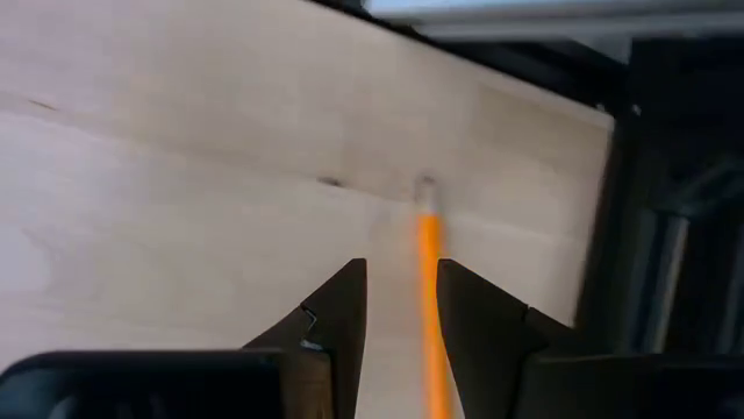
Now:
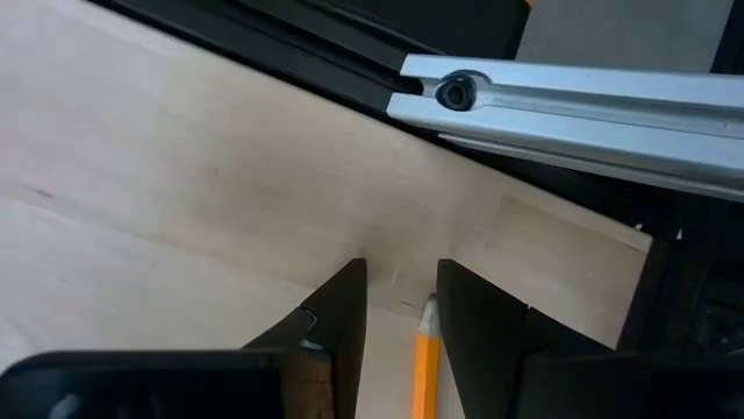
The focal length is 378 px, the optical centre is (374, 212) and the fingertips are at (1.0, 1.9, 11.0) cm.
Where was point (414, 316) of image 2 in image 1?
[408, 201]
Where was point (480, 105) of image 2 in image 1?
out of view
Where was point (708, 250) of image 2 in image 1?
[661, 123]
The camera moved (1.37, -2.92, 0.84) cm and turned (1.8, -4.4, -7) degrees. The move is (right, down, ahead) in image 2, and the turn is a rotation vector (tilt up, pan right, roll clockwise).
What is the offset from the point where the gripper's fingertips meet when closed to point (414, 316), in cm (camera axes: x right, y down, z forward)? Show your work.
Match in image 1: (408, 201)
Lens distortion: small
Without the rotation = (408, 201) rotated by (-1.8, 4.4, 7) degrees = (438, 219)
Disparity in y = 219 − 316 = -97 px
Pixels from centre = 219 − 212 = 7 px
Depth = (focal length × move down − pixels from centre × move ahead) / disparity = (378 × (-2.92) − 7 × 0.84) / (-97) = (-1103.76 − 5.88) / (-97) = -1109.64 / (-97) = 11.4 cm
Right of the camera = (x − centre x) × depth / focal length = (414 − 374) × 11.4 / 378 = 1.2 cm
Down from the camera = (y − centre y) × depth / focal length = (316 − 212) × 11.4 / 378 = 3.1 cm
From the fingertips = (right, down, depth) − fingertips = (1.2, 3.1, 11.4) − (1.0, 1.9, 11.0) = (0.2, 1.2, 0.4) cm
Between the fingers? maybe
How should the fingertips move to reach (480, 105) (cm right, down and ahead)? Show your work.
Match in image 1: out of view, so can't triangulate
Estimated depth ≈ 10.1 cm
Right of the camera = (x − centre x) × depth / focal length = (480 − 374) × 10.1 / 378 = 2.8 cm
Down from the camera = (y − centre y) × depth / focal length = (105 − 212) × 10.1 / 378 = -2.9 cm
From the fingertips = (right, down, depth) − fingertips = (2.8, -2.9, 10.1) − (1.0, 1.9, 11.0) = (1.8, -4.8, -0.9) cm
Between the fingers? no
